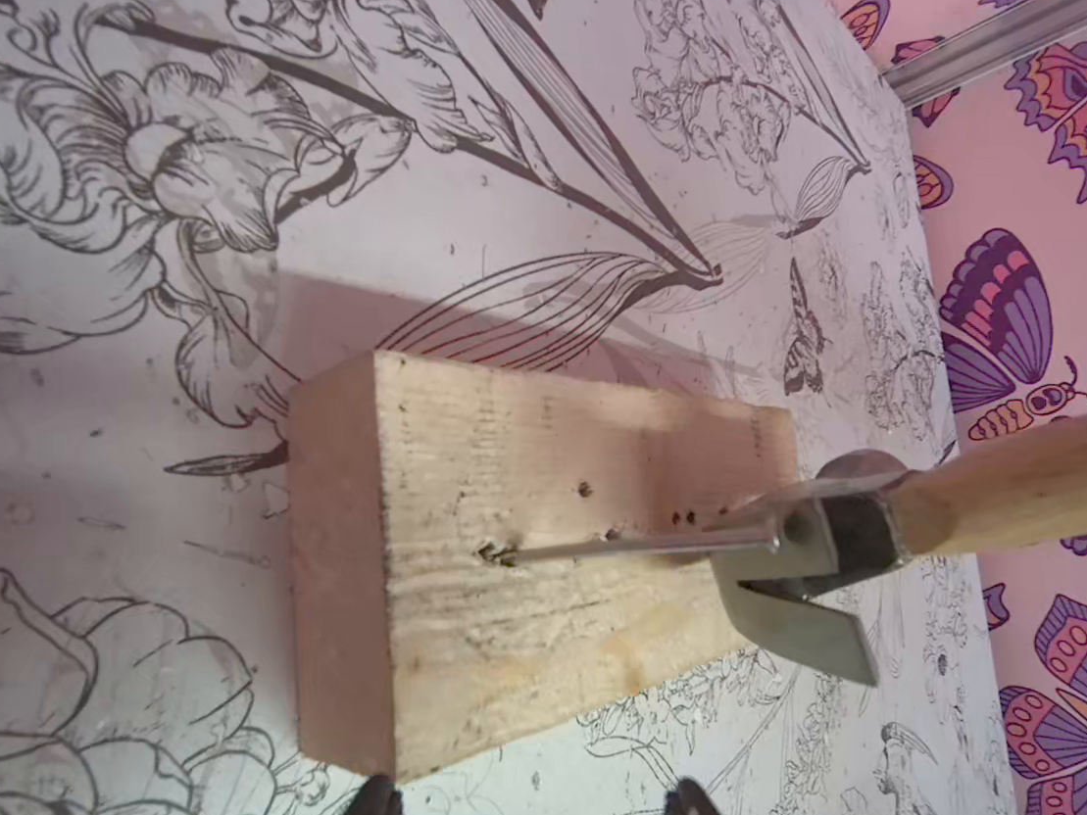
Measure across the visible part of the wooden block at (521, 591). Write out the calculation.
Actual span ≈ 8.2 cm
Opposite edges: (500, 744), (553, 375)
Apparent span = sqrt((553 - 500)^2 + (744 - 375)^2) = 373 px
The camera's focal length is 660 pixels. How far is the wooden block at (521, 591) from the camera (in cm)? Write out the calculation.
Depth = focal length * actual span / apparent span = 660 * 8.2 / 373 = 14.5 cm
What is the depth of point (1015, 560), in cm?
65.1
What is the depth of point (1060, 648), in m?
0.624
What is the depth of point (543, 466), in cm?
16.2
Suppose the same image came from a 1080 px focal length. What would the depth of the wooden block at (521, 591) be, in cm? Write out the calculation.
Depth = focal length * actual span / apparent span = 1080 * 8.2 / 373 = 23.7 cm
